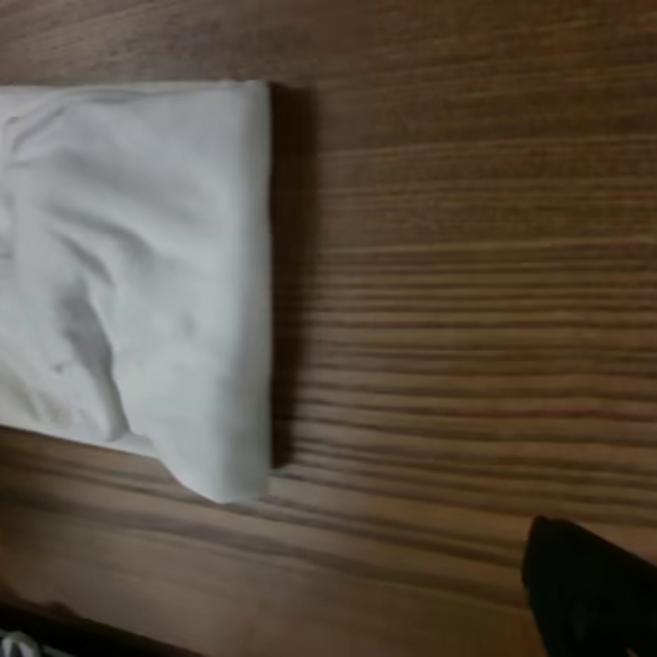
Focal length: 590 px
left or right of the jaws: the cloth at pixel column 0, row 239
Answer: Left.
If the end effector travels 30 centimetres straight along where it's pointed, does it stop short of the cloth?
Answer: No.
